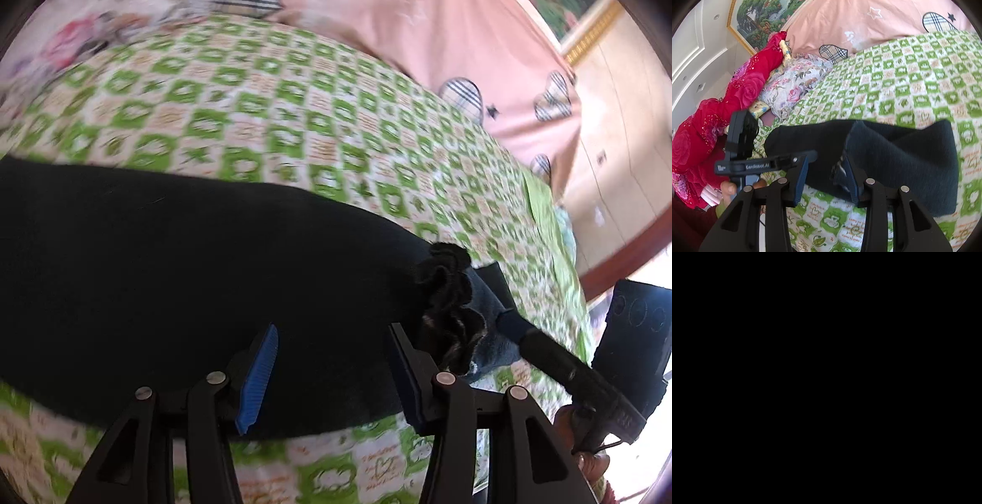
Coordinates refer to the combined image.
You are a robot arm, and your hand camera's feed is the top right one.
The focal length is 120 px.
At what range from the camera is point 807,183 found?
210mm

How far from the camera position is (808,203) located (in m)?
0.181

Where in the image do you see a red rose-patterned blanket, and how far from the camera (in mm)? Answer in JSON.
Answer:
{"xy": [730, 108], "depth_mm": 413}

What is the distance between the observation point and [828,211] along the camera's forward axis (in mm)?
154

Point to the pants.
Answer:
[904,155]

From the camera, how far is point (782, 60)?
25.14 inches

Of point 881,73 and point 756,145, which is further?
point 756,145

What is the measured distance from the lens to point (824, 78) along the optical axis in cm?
54.1

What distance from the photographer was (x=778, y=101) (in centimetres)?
55.2

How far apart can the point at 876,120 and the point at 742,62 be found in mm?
2250

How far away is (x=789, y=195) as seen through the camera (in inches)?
2.63

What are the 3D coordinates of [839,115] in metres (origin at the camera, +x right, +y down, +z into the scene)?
(0.036, -0.033, 0.318)

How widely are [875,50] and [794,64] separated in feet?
1.443

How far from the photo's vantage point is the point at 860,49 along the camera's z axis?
0.420 m

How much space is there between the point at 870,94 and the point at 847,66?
0.802ft

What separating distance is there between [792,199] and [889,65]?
15.76 inches

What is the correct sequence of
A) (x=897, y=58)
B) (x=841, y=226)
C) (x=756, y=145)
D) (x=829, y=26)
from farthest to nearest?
(x=756, y=145), (x=829, y=26), (x=897, y=58), (x=841, y=226)

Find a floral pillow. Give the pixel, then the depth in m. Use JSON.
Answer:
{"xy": [796, 83], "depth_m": 0.563}

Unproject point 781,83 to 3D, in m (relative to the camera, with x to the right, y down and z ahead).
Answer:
(-0.236, -0.236, 0.567)

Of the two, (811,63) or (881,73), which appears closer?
(881,73)
